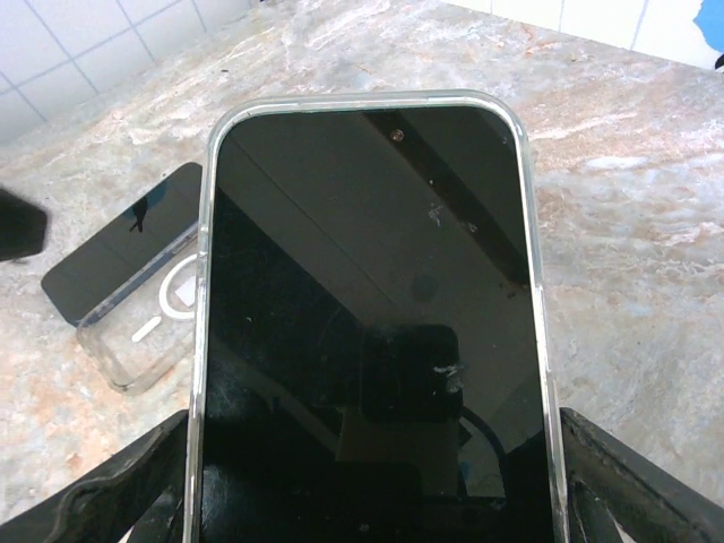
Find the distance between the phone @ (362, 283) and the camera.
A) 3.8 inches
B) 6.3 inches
A
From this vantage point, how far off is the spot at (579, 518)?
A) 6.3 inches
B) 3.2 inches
B
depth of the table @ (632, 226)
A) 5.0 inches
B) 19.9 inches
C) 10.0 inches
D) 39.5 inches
C
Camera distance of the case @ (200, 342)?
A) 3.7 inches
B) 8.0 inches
A
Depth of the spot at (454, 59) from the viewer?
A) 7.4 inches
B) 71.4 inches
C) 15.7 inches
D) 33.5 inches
C
